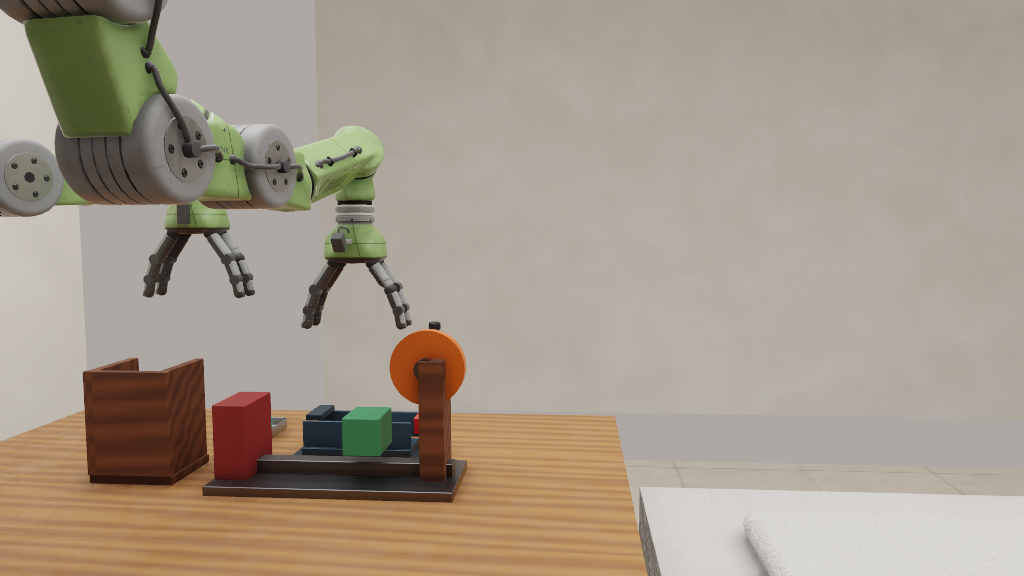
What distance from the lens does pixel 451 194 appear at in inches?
184.86

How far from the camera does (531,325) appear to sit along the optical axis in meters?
4.722

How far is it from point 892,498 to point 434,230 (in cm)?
352.2

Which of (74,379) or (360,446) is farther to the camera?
(74,379)

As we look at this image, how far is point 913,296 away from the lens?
14.813 ft

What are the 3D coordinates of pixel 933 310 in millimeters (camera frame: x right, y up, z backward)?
(2520, -135, -4512)

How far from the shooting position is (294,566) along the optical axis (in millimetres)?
922

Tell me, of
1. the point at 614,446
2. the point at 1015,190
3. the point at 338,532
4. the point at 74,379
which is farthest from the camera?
the point at 1015,190

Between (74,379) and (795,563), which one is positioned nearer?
(795,563)

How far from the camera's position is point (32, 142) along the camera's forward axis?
0.923 meters

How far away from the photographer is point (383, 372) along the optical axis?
482.7 centimetres

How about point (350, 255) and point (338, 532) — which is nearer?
point (338, 532)

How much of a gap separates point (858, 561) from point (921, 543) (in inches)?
5.64

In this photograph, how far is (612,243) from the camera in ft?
15.216

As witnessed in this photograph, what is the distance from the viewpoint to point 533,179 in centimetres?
464.6

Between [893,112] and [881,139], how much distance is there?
16.8 centimetres

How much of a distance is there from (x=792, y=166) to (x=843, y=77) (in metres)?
0.587

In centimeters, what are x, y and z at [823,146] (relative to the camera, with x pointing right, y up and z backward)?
(185.2, 84.1, -448.6)

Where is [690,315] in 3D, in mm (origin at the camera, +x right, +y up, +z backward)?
(1096, -169, -4635)

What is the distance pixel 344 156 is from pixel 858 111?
419.0cm

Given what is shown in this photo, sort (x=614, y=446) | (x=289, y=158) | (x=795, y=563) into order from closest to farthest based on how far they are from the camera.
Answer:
(x=289, y=158) → (x=795, y=563) → (x=614, y=446)

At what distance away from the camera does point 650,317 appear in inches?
183.31

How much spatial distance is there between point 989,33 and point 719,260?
1996mm
